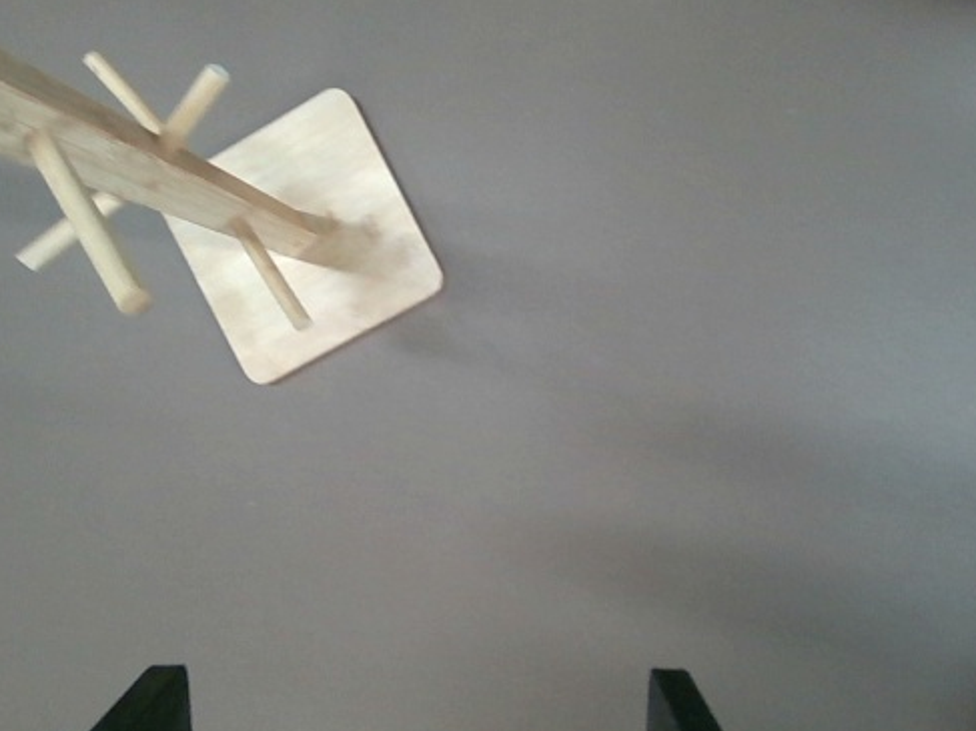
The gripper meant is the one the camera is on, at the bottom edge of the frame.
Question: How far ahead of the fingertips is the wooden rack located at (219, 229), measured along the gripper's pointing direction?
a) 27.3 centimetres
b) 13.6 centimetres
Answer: a)

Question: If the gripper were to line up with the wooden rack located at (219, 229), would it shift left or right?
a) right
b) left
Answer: b)

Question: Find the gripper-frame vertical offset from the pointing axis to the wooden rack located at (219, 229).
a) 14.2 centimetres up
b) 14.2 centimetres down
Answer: a)

